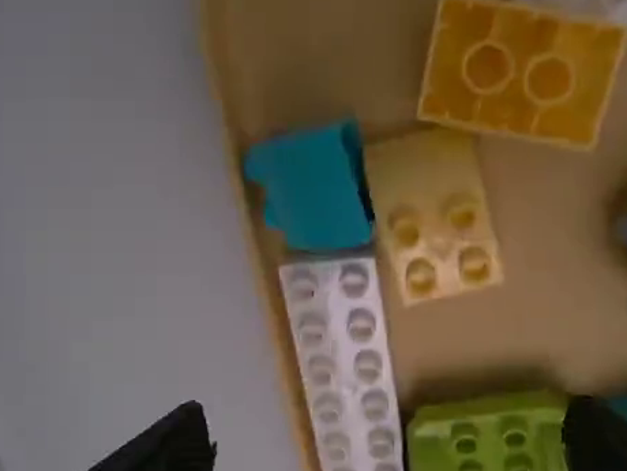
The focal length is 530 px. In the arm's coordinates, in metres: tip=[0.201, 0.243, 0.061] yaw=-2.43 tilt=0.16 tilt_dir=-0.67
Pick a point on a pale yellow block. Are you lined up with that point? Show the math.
Pale yellow block: pixel (432, 215)
Spot straight below the gripper: (395, 282)
Offset right in the image ≈ 0.011 m
Offset up in the image ≈ 0.020 m
Image right, in the arm's axes = (cos(yaw), sin(yaw)) = (cos(-2.43), sin(-2.43)) = (-0.757, -0.653)
Image up, in the arm's axes = (-sin(yaw), cos(yaw)) = (0.653, -0.757)
Move = offset right × image right + offset up × image up = 0.011 × (-0.757, -0.653) + 0.020 × (0.653, -0.757) = (0.005, -0.022) m
Target = tip + move = (0.201, 0.243) + (0.005, -0.022) = (0.206, 0.221) m
Distance to move = √(0.005² + (-0.022)²) = 0.023 m
Lined up (within 0.02 m)? 0.023 ≥ 0.02, so no
